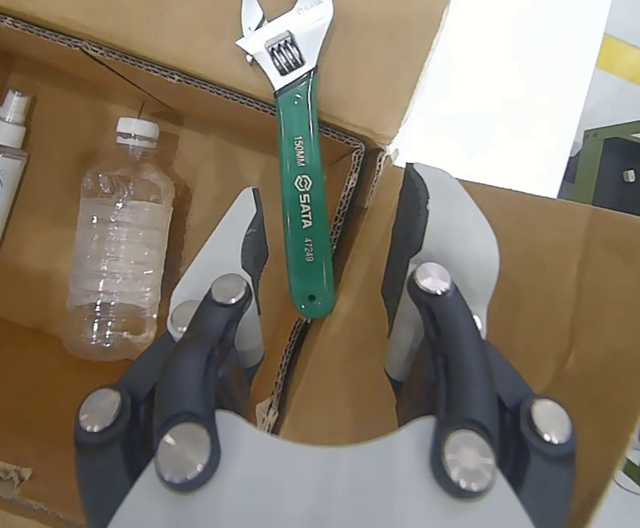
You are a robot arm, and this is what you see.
the wrench seen at (299, 190) distance to camera (cm)	16.3
measured depth of point (23, 59) (cm)	28.5
point (170, 282) distance from lens (cm)	33.9
depth to point (629, 320) (cm)	9.0
